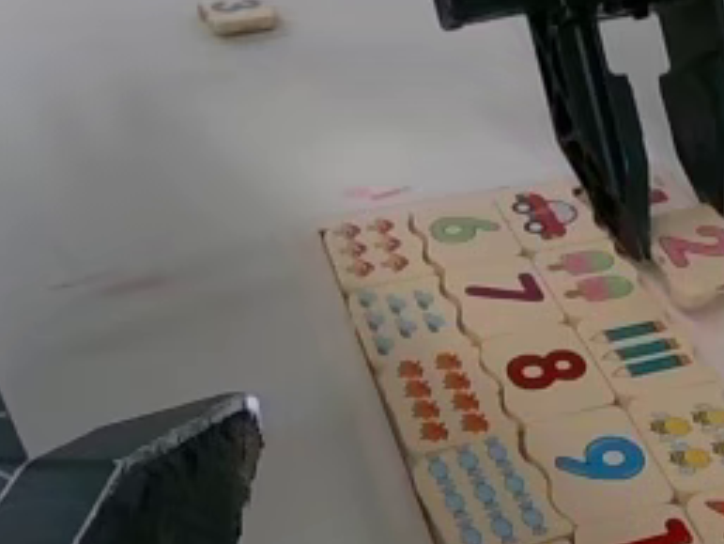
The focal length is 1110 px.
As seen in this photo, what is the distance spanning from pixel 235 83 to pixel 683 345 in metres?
0.234

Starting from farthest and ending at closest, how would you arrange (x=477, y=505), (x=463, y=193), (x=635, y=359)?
(x=463, y=193), (x=635, y=359), (x=477, y=505)

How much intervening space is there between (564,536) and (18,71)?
33.3 cm

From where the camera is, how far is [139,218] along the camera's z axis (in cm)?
37.6

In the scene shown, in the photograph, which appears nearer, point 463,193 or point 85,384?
point 85,384

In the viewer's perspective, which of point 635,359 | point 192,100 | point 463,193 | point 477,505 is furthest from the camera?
point 192,100

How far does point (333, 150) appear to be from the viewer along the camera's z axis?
40.5 centimetres

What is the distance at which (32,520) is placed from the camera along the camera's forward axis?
0.072 meters

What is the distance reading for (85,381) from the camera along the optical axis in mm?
308

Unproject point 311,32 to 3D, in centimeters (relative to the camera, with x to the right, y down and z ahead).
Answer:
(-2.0, -10.2, 49.2)

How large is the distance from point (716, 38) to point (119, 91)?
0.244m

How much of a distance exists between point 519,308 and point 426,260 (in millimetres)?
38

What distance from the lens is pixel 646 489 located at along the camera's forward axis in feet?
0.814

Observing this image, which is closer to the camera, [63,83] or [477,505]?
[477,505]

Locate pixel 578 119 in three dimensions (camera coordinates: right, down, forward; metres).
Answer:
(0.062, -0.043, 0.311)

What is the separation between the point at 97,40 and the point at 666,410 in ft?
1.067

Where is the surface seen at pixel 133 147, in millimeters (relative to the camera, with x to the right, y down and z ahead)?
(-81, -44, 417)

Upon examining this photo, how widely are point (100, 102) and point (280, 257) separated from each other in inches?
5.47

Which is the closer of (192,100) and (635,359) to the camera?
(635,359)

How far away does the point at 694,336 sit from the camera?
0.296 meters

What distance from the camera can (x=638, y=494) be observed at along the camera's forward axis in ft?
0.810

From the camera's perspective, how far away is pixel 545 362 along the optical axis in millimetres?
289

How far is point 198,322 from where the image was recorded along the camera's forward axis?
32.6 centimetres
